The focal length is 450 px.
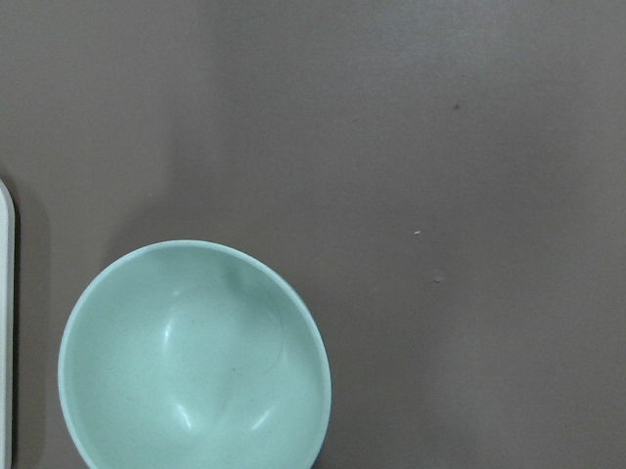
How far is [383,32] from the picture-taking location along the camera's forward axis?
0.809 ft

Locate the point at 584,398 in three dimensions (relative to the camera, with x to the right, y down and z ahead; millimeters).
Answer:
(143, 87, 238)

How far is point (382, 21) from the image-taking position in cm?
24.6

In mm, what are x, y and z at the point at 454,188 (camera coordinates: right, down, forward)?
(76, -24, 244)

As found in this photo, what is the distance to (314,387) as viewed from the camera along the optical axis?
23.2cm

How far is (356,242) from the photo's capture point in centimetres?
25.3

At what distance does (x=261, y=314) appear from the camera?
258 mm

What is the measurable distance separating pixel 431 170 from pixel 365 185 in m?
0.04

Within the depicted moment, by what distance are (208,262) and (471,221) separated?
14.2cm

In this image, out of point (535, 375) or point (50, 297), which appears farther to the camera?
point (50, 297)

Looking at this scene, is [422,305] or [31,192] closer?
[422,305]

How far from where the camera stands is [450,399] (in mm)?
248

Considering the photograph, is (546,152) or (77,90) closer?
(546,152)

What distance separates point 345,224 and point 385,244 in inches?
0.98

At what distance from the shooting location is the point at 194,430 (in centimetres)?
26.1

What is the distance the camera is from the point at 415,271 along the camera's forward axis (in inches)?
9.80

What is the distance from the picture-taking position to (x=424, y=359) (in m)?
0.25

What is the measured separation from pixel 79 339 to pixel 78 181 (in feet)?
0.34

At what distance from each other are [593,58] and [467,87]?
0.06 meters

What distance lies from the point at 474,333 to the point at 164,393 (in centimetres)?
17.9

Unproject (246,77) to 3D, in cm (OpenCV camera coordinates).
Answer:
(-3.8, -8.9, 25.9)
